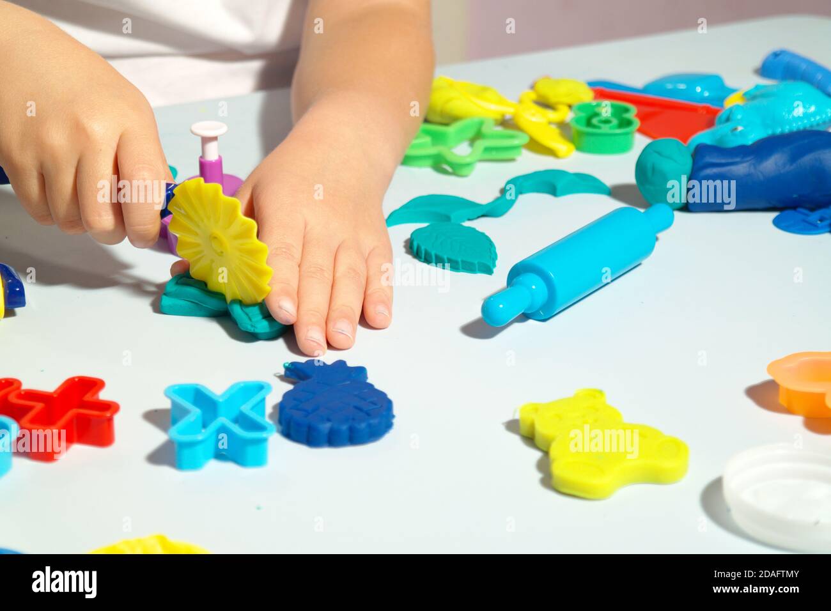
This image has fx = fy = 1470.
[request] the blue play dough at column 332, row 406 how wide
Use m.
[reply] approx. 0.042 metres
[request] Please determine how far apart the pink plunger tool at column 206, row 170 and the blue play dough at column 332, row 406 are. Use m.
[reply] approx. 0.167 metres
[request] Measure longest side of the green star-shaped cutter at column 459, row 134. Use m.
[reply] approx. 0.064 metres
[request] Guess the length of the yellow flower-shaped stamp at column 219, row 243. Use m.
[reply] approx. 0.058 metres
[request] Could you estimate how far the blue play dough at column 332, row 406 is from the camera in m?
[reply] approx. 0.548 metres
